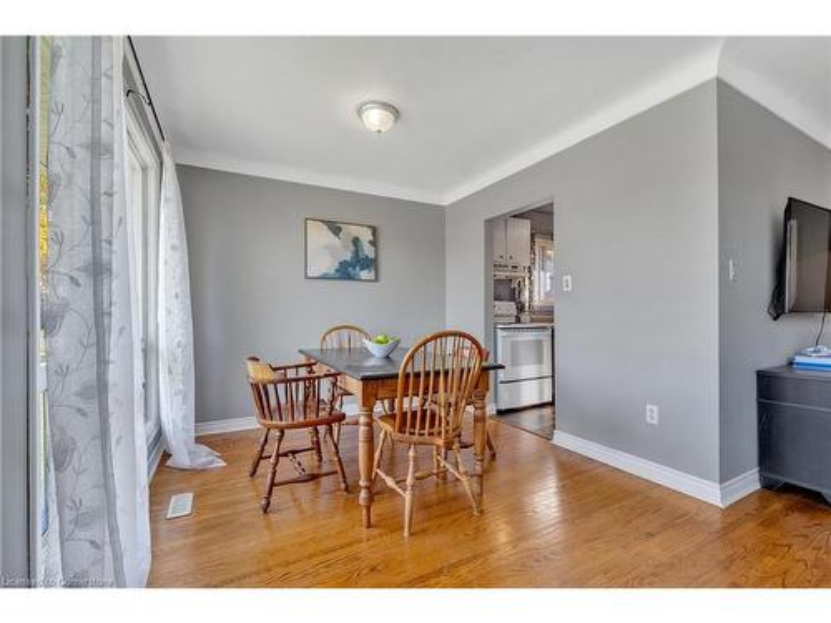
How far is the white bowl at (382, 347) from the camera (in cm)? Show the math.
Edges: (363, 343), (399, 342)
Actual size ≈ 22.3 cm
Size in pixels = √((399 - 363)² + (343 - 342)²) = 36 px
Focal length ≈ 390 px
Distance = focal length × actual size / size in pixels = 390 × 22.3 / 36 = 241.6 cm
